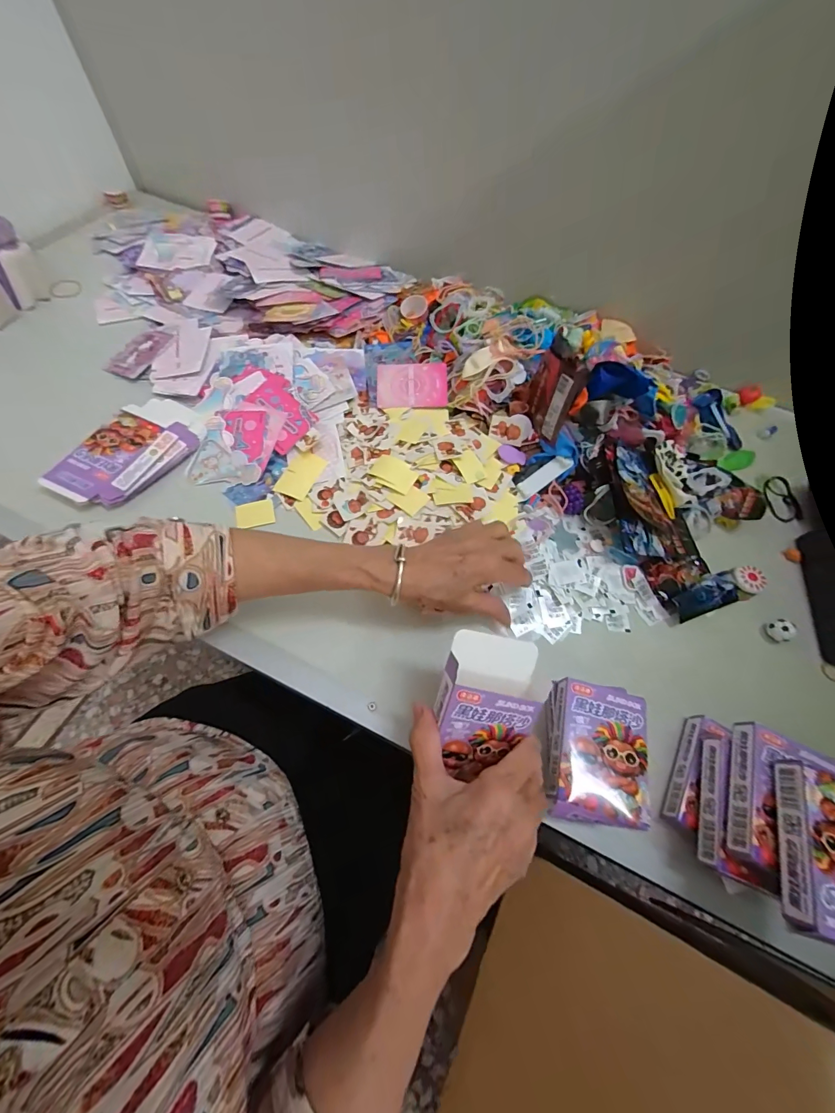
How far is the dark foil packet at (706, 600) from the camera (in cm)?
40.3
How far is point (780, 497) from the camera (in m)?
0.475
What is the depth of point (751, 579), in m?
0.405
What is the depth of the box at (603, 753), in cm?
30.2
